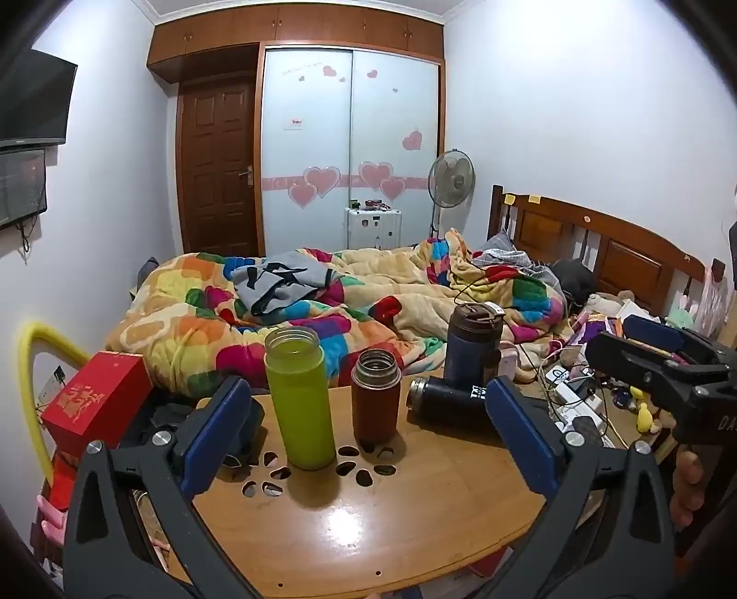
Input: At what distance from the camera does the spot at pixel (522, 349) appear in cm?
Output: 77 centimeters
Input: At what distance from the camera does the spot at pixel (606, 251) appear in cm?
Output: 93 centimeters
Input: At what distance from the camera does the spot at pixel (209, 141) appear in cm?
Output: 209 centimeters
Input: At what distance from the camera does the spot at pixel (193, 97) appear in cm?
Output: 183 centimeters
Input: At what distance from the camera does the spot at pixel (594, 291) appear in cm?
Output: 89 centimeters
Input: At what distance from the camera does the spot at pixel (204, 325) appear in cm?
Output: 60 centimeters
